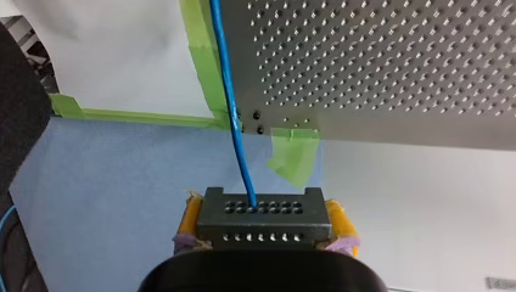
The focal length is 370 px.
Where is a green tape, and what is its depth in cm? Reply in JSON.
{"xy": [295, 142], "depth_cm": 55.2}
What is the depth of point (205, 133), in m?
0.692
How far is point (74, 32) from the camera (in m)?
0.508
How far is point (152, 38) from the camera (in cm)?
46.6
